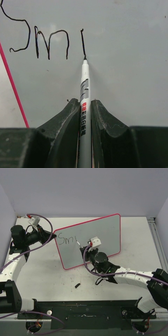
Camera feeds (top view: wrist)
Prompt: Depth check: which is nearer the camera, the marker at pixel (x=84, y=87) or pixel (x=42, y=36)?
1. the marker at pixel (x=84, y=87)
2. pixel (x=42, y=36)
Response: 1

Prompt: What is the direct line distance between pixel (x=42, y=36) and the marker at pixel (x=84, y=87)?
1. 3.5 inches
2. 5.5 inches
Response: 1

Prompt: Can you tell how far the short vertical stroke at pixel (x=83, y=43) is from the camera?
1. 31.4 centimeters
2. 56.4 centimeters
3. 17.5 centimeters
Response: 3

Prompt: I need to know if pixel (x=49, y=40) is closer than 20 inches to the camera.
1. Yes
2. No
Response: 1

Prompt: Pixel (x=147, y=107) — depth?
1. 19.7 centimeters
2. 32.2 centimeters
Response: 1

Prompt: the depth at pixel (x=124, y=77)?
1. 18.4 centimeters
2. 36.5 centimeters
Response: 1

